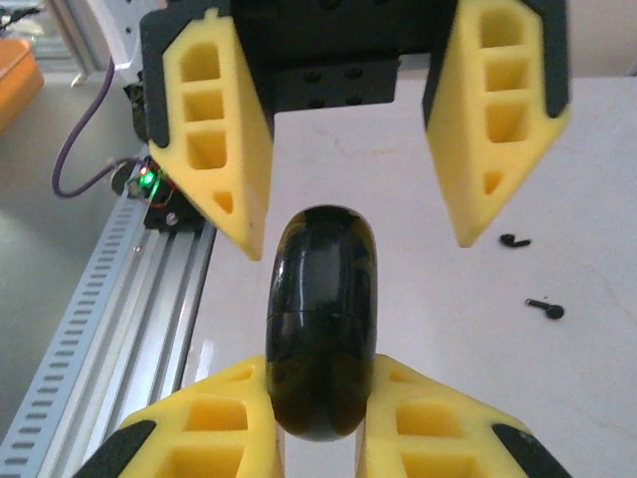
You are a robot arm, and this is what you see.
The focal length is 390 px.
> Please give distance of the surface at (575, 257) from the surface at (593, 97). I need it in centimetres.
approx 35.8 centimetres
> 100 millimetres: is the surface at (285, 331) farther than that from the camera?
Nope
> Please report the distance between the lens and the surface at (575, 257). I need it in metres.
The depth is 0.415 metres.
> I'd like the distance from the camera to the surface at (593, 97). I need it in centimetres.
It's about 61.7 centimetres away.
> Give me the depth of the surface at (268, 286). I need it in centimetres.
About 40.2 centimetres.
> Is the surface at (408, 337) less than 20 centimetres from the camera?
Nope
